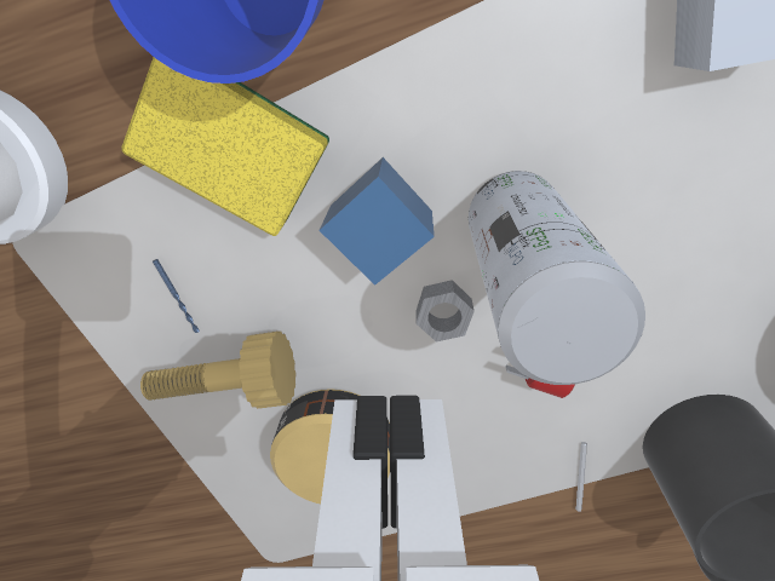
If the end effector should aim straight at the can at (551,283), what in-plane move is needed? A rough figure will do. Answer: In the plane perpendicular to the gripper's axis, the tool must move to align with the can at (551,283) by 0.06 m right and 0.01 m up.
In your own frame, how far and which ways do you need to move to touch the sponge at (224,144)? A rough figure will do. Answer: Expressed in the hand's own frame, the displacement to the sponge at (224,144) is 0.08 m left, 0.04 m up and 0.17 m forward.
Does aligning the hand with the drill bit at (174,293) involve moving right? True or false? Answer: false
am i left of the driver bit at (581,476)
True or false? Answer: true
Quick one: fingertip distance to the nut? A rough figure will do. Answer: Measured at the fingertips, my distance to the nut is 0.20 m.
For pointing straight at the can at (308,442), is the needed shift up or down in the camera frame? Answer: In the wrist camera frame, the gripper points at the can at (308,442) by going down.
